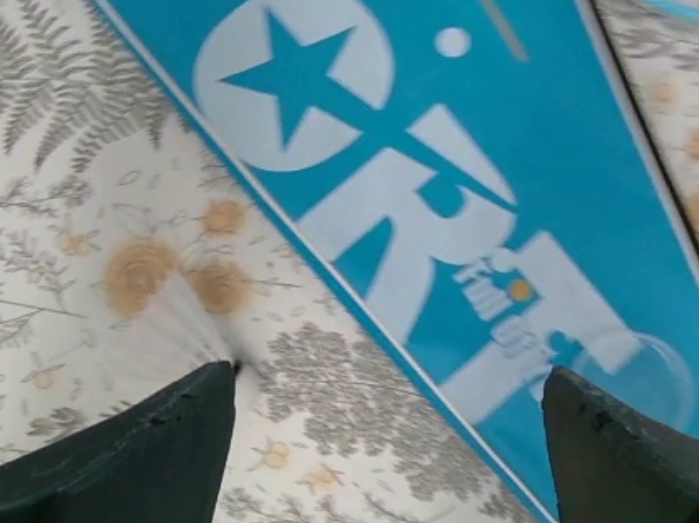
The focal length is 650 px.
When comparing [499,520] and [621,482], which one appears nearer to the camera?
[621,482]

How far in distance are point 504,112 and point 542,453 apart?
184 millimetres

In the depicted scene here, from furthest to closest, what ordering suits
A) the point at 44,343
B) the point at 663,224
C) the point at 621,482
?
the point at 44,343, the point at 663,224, the point at 621,482

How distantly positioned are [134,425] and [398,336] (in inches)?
9.85

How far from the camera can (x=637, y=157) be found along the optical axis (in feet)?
1.111

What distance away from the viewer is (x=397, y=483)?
0.358 meters

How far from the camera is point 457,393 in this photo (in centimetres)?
34.3

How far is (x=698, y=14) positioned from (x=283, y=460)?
0.342 m

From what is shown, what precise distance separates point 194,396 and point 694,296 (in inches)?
11.99

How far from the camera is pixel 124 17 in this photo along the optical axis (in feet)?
1.152

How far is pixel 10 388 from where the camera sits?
1.196ft

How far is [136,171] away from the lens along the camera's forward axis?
366 millimetres

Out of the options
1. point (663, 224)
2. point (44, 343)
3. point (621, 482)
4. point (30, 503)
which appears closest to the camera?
point (30, 503)

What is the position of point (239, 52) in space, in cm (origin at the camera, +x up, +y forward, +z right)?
(10.9, 35.1, -5.7)

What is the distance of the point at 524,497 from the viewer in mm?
344

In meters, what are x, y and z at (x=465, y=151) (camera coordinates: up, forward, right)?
(0.059, 0.349, 0.062)

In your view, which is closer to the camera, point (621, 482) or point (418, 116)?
point (621, 482)

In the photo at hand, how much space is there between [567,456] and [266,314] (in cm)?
25.5

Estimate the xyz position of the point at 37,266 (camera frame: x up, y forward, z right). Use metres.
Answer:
(-0.003, 0.366, -0.169)

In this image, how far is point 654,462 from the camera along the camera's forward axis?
84 mm

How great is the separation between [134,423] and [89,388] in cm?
28.4

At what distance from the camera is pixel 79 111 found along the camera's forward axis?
0.367 metres
